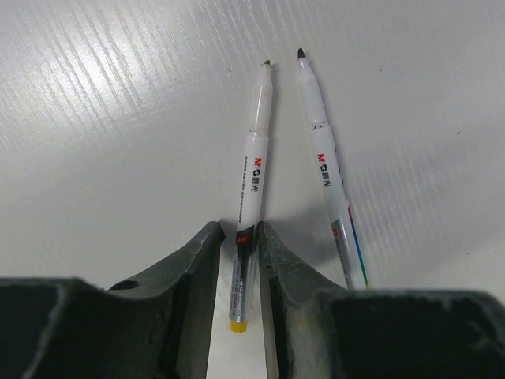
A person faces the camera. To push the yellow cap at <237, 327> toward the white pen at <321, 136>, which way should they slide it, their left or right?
Left.
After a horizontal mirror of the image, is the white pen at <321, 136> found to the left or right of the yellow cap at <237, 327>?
Left.
